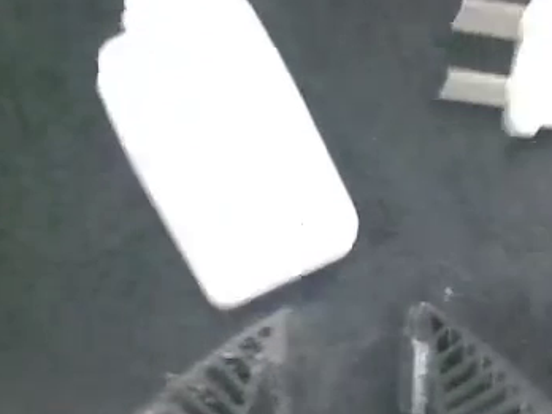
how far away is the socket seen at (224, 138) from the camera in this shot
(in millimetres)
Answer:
130 mm
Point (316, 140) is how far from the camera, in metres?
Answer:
0.135 m
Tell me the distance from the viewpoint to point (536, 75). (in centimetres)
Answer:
13.5 cm
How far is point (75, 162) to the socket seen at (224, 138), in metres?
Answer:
0.034 m
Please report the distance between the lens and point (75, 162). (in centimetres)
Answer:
14.6 cm
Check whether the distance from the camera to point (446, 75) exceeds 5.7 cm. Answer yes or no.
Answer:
Yes
